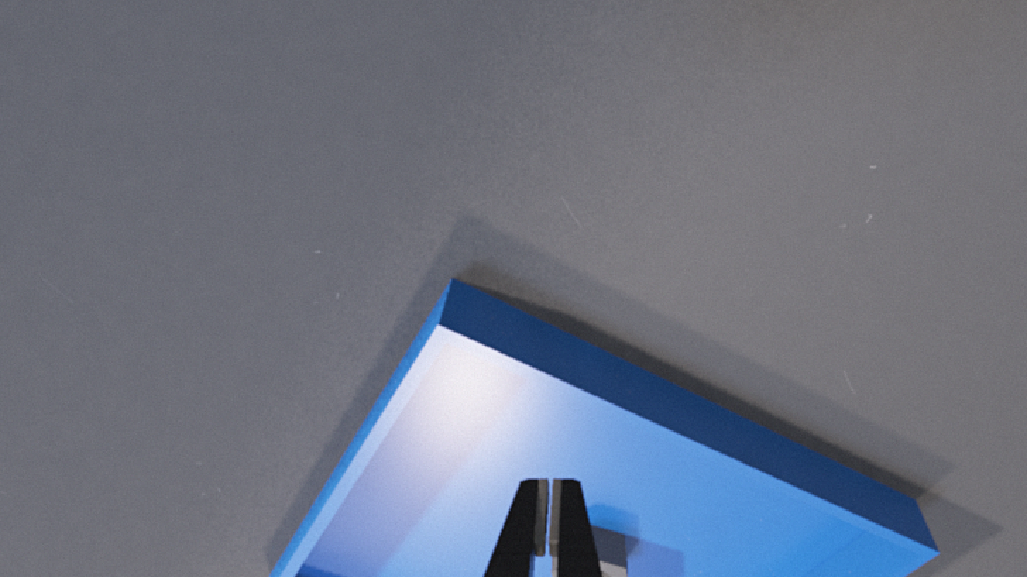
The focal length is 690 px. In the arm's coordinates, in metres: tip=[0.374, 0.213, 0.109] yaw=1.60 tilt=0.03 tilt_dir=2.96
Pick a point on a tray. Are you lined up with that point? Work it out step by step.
Tray: pixel (629, 477)
Spot straight below the gripper: (571, 175)
Gap right in the picture ≈ 0.025 m
Gap up in the picture ≈ -0.163 m
Picture right, in the arm's axes = (cos(yaw), sin(yaw)) = (cos(1.60), sin(1.60)) = (-0.029, 1.000)
Picture up, in the arm's axes = (-sin(yaw), cos(yaw)) = (-1.000, -0.029)
Move = gap right × picture right + gap up × picture up = 0.025 × (-0.029, 1.000) + (-0.163) × (-1.000, -0.029) = (0.162, 0.030) m
Goal = tip + move = (0.374, 0.213) + (0.162, 0.030) = (0.536, 0.243) m
Length of the move = √(0.162² + 0.030²) = 0.165 m
Lined up (within 0.02 m)? 0.165 ≥ 0.02, so no
